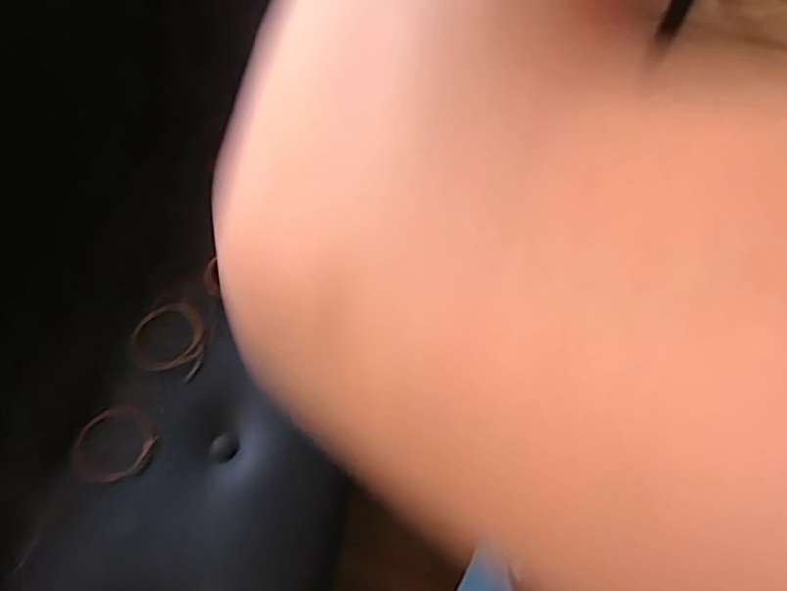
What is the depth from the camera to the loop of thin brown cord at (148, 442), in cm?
44.9
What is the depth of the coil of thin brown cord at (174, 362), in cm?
48.5
